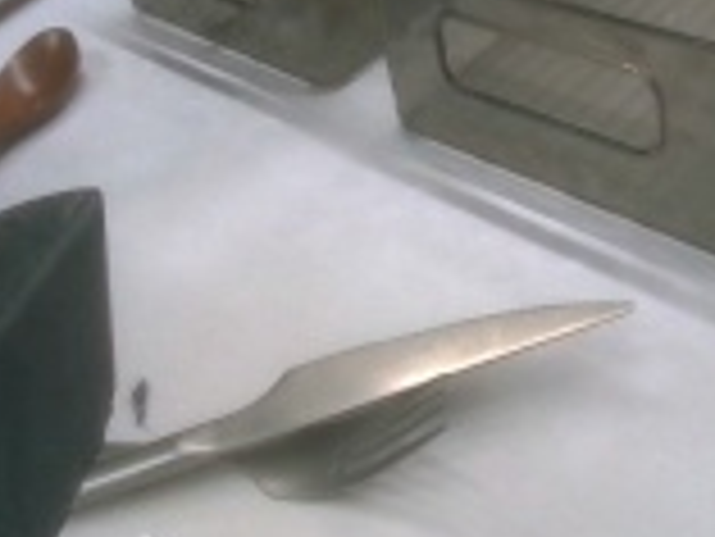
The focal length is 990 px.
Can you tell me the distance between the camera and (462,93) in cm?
33.7

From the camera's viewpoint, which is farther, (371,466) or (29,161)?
(29,161)

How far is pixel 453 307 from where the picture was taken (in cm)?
30.9

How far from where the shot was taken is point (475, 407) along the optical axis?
28.1 cm

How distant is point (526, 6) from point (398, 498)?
14.4cm

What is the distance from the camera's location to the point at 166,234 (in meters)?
0.361

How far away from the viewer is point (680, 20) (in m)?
0.393

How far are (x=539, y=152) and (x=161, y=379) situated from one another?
14.2 centimetres

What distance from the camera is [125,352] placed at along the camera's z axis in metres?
0.322

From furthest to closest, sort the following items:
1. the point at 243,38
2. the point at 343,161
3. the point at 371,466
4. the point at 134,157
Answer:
1. the point at 243,38
2. the point at 134,157
3. the point at 343,161
4. the point at 371,466

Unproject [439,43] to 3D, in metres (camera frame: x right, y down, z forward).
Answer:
(0.027, -0.076, 0.328)

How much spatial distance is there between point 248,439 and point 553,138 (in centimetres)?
13.5

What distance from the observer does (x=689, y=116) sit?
0.271 m

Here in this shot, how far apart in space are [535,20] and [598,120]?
43 millimetres

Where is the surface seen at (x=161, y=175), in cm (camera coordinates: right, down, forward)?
(-7.7, -3.7, 38.8)

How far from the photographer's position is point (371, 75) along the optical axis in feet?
1.347

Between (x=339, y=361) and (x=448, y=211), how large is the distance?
8.5 cm

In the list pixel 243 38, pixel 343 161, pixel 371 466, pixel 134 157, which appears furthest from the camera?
pixel 243 38

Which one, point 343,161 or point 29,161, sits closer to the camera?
point 343,161

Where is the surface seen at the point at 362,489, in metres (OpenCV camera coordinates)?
(0.001, 0.058, 0.268)

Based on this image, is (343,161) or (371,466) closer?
(371,466)

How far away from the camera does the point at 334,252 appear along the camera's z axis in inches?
13.28

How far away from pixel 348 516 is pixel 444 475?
0.027 metres
